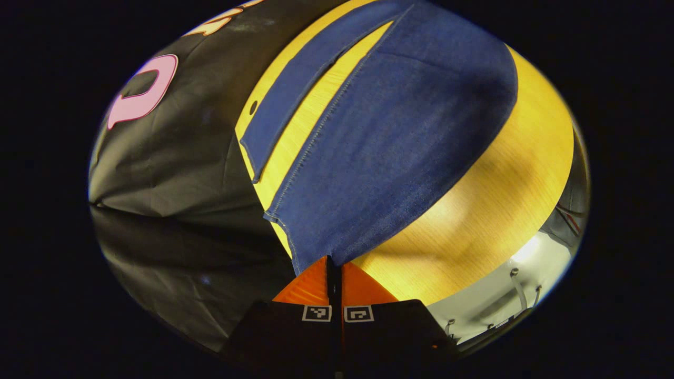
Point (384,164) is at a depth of 13.8 centimetres.
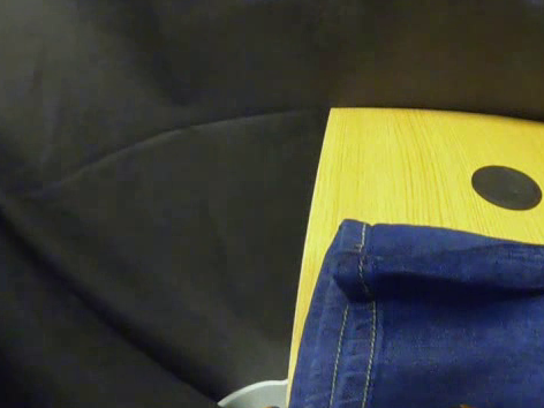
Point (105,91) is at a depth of 32.2 centimetres.
